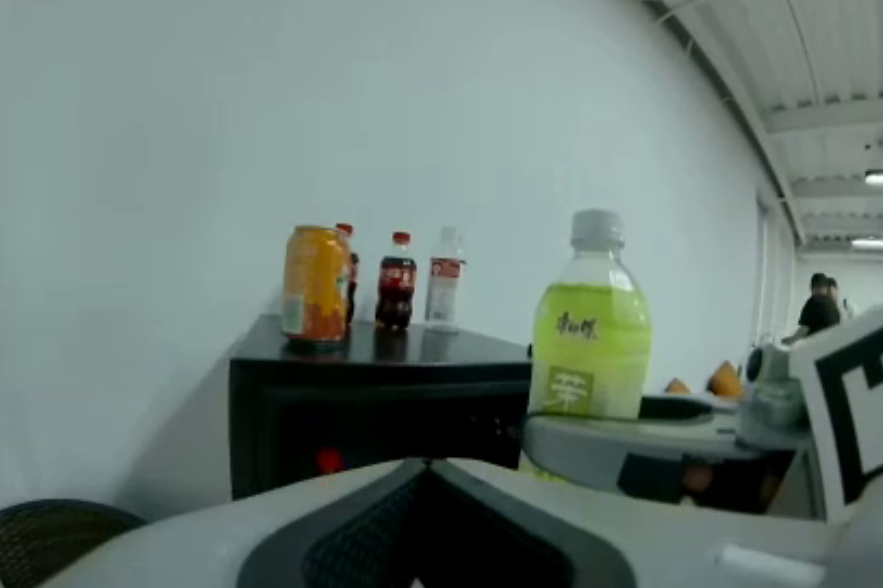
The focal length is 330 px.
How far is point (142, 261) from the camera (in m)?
0.468
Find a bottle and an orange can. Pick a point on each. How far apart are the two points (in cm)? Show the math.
Bottle: at (398, 267), depth ~ 52.0 cm
Orange can: at (317, 252), depth ~ 29.7 cm
Difference in the image plane ~ 5.7 cm
Depth difference = 52.0 - 29.7 = 22.3 cm
Total distance = sqrt(difference in the image plane**2 + depth difference**2) = sqrt(5.7**2 + 22.3**2) = 23.0 cm
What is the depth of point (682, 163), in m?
1.278
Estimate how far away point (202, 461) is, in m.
0.538
